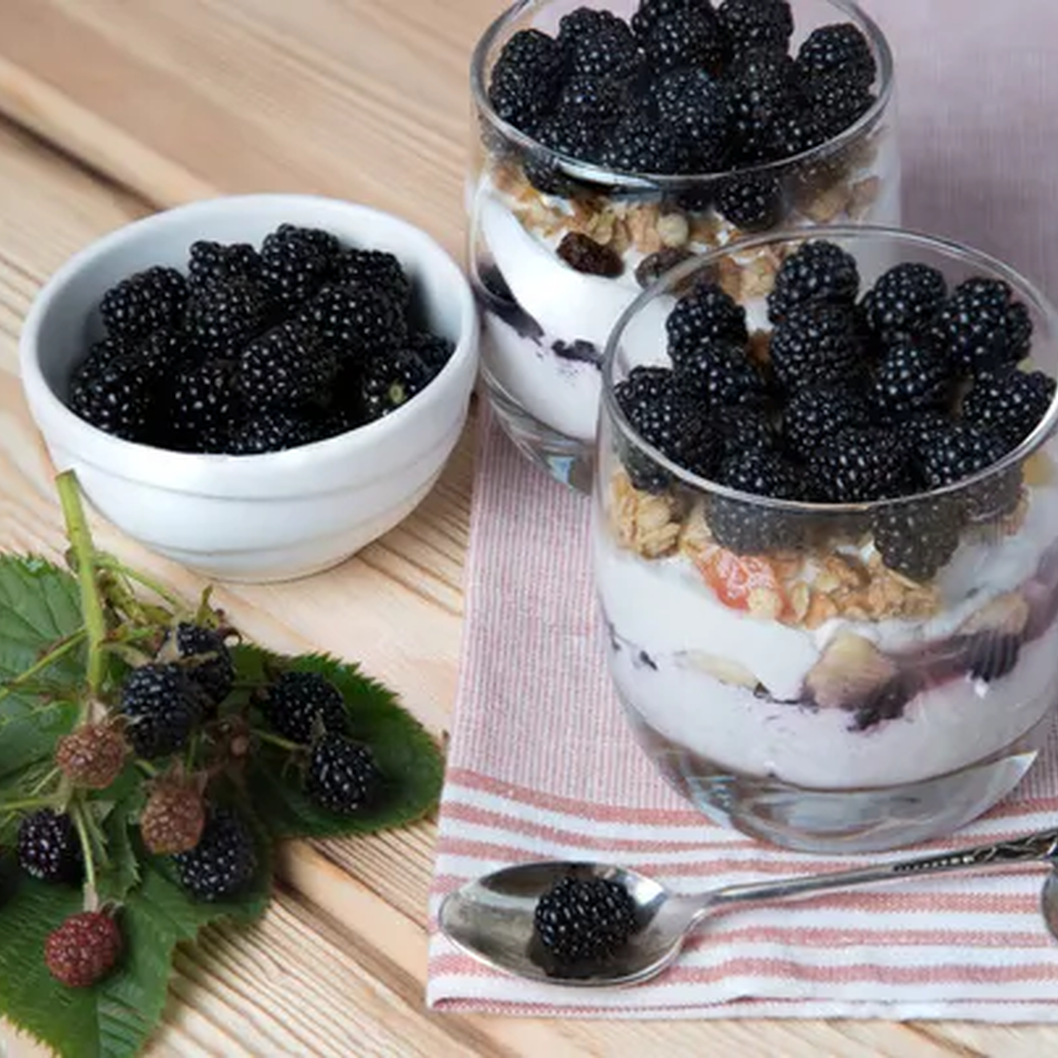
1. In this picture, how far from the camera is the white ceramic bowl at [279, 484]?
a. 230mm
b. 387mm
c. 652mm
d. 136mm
c. 652mm
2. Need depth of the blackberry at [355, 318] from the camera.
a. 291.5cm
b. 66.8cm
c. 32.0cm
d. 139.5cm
b. 66.8cm
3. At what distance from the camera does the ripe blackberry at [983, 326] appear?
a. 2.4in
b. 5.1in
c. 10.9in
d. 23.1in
d. 23.1in
